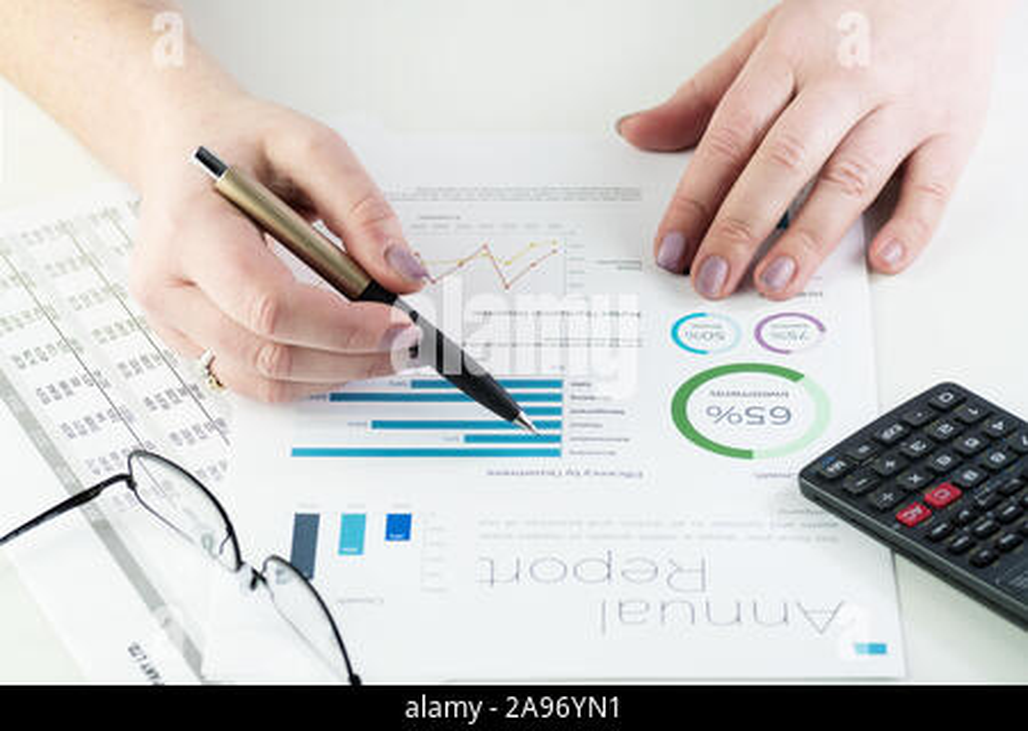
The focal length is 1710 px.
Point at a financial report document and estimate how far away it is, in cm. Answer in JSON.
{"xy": [604, 462], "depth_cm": 54.3}
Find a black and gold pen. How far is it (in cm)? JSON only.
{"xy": [359, 284], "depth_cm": 55.8}
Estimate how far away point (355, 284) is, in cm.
55.8
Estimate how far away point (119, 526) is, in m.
0.534
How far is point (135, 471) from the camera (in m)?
0.540
